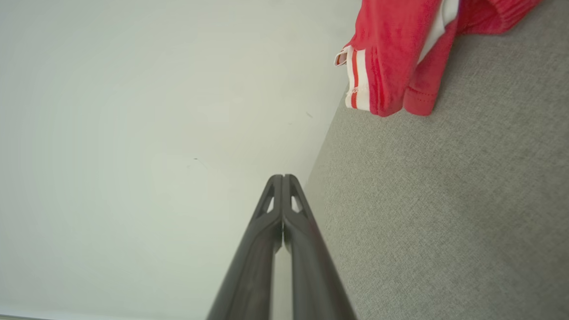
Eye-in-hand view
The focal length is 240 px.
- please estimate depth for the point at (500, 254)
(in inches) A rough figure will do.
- 5 in
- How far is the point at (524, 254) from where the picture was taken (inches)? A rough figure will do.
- 4 in
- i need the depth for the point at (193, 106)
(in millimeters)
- 526 mm
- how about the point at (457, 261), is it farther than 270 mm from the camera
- No
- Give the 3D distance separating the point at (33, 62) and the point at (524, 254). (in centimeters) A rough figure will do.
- 72 cm
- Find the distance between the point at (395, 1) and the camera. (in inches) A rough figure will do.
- 6 in
